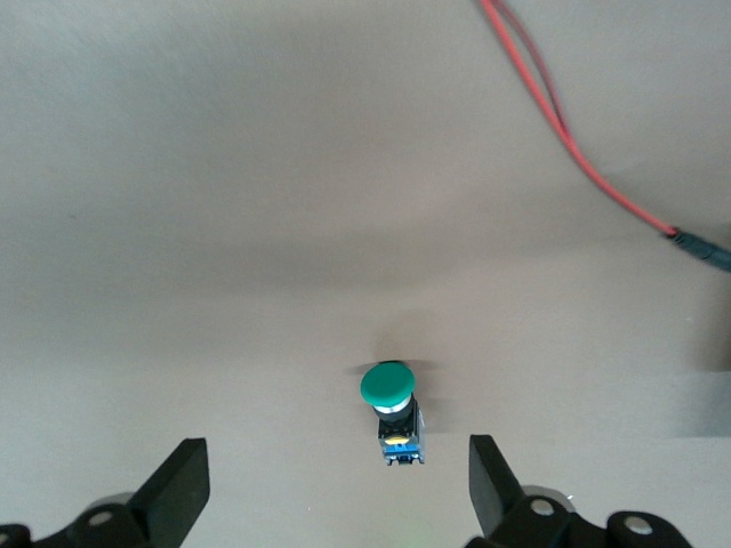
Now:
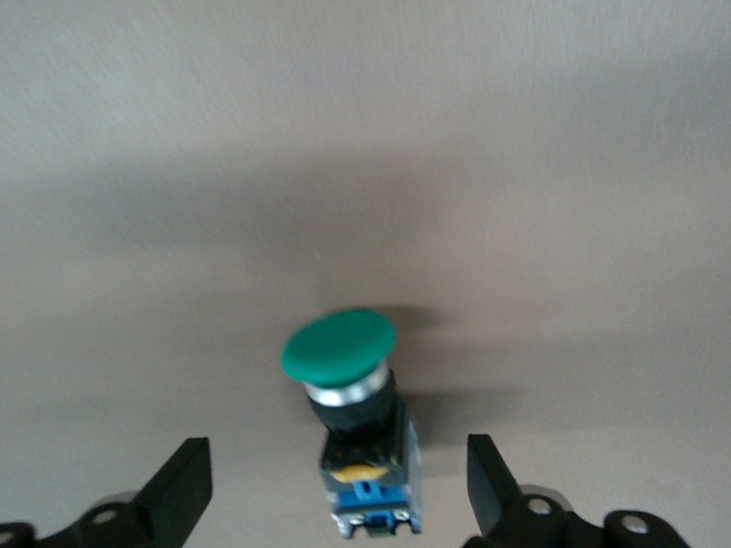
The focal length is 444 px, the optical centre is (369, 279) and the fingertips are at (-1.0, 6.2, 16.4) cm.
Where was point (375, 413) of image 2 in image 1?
[404, 414]
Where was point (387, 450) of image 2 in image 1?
[410, 430]
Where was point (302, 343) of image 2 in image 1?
[370, 388]
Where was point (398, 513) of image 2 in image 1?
[413, 454]
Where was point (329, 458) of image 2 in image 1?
[382, 433]
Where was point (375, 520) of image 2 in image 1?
[402, 457]
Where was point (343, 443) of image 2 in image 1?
[389, 426]
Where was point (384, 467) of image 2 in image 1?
[408, 438]
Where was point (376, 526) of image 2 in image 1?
[402, 460]
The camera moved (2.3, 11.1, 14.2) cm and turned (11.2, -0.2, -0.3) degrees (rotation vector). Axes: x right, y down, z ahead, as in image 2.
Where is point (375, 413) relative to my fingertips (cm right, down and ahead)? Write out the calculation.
In image 1: (404, 414)
Lens distortion: small
Without the rotation = (404, 414) rotated by (-11.2, 0.2, 0.3) degrees = (408, 516)
Shift in y = 516 - 413 = 103 px
Pixels from centre = 516 - 279 = 237 px
Depth = (focal length * move down - pixels from centre * move ahead) / shift = (444 * 11.1 - 237 * 14.2) / 103 = (4928.4 - 3365.4) / 103 = 1563 / 103 = 15.2 cm
Right of the camera = (x - centre x) * depth / focal length = (375 - 369) * 15.2 / 444 = 0.2 cm
Down from the camera = (y - centre y) * depth / focal length = (413 - 279) * 15.2 / 444 = 4.6 cm
Offset = (right, down, depth) - fingertips = (0.2, 4.6, 15.2) - (-1.0, 6.2, 16.4) = (1.2, -1.6, -1.2) cm
Between the fingers? maybe
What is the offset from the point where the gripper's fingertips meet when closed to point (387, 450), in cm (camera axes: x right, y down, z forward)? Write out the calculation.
In image 1: (410, 430)
Lens distortion: small
Without the rotation = (410, 430) rotated by (-11.2, 0.2, 0.3) degrees = (414, 535)
Shift in y = 535 - 450 = 85 px
Pixels from centre = 535 - 279 = 256 px
Depth = (focal length * move down - pixels from centre * move ahead) / shift = (444 * 11.1 - 256 * 14.2) / 85 = (4928.4 - 3635.2) / 85 = 1293.2 / 85 = 15.2 cm
Right of the camera = (x - centre x) * depth / focal length = (387 - 369) * 15.2 / 444 = 0.6 cm
Down from the camera = (y - centre y) * depth / focal length = (450 - 279) * 15.2 / 444 = 5.9 cm
Offset = (right, down, depth) - fingertips = (0.6, 5.9, 15.2) - (-1.0, 6.2, 16.4) = (1.6, -0.3, -1.2) cm
Between the fingers? yes
